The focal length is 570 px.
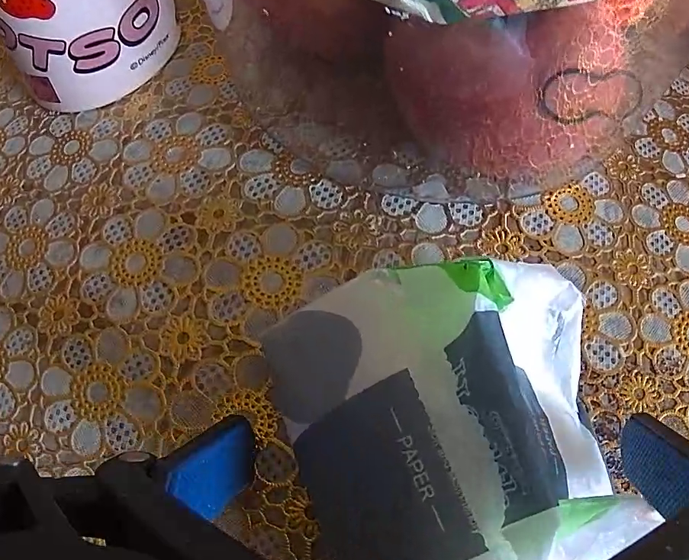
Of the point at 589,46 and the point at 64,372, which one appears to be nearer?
the point at 589,46

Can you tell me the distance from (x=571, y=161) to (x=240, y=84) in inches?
5.01

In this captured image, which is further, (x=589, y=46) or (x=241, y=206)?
(x=241, y=206)

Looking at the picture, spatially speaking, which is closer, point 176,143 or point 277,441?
point 277,441

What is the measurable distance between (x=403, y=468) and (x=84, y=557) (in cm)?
7.4

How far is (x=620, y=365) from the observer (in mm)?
170

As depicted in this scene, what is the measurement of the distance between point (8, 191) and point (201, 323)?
0.363 ft

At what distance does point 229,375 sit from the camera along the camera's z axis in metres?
0.173

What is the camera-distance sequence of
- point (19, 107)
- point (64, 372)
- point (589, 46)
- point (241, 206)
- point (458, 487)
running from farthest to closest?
point (19, 107) > point (241, 206) > point (64, 372) > point (589, 46) > point (458, 487)

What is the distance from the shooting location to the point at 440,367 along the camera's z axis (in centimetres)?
12.5

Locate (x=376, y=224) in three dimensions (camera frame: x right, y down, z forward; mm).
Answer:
(11, -19, 194)

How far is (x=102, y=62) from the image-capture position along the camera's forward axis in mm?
203

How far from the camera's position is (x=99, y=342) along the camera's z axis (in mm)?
178

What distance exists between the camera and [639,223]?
0.193 m

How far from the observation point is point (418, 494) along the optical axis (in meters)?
0.116

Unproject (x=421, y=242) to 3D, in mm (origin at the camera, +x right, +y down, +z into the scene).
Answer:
(26, -12, 191)

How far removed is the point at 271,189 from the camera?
0.661 feet

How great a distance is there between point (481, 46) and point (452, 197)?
5.8 cm

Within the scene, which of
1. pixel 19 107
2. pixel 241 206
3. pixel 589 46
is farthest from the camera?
pixel 19 107

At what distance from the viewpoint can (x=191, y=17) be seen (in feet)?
0.815

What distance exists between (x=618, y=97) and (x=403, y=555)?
0.148 metres

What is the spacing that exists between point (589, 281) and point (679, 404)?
0.053m

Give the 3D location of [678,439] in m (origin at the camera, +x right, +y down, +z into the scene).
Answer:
(0.072, 0.036, 0.107)
